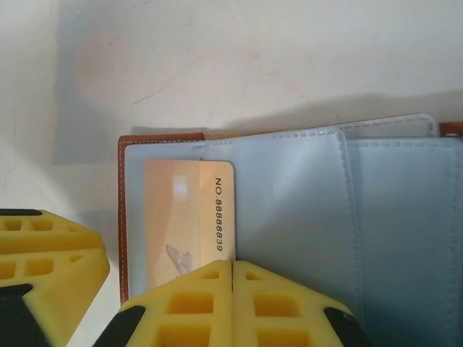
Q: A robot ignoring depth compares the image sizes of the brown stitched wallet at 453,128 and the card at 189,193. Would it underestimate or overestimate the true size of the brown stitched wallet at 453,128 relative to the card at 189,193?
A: overestimate
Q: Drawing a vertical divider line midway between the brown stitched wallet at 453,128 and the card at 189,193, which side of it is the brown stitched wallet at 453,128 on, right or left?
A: right
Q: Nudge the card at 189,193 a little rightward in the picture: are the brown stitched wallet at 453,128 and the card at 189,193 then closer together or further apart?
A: closer together
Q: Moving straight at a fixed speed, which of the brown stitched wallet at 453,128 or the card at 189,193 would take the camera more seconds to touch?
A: the card
